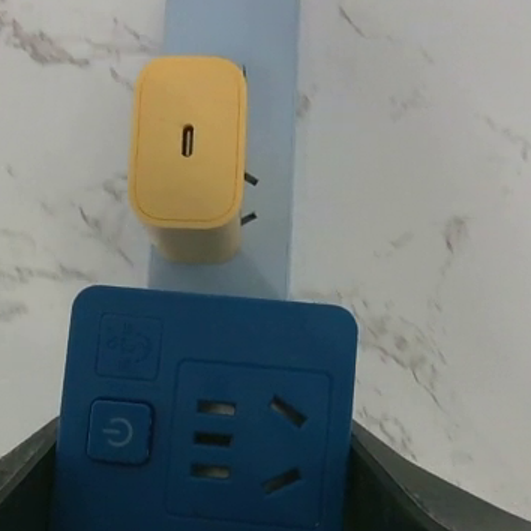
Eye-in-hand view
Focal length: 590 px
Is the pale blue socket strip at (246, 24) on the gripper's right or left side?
right

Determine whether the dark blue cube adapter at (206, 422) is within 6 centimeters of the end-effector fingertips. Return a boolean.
true

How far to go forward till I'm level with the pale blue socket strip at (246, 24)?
about 14.8 centimeters

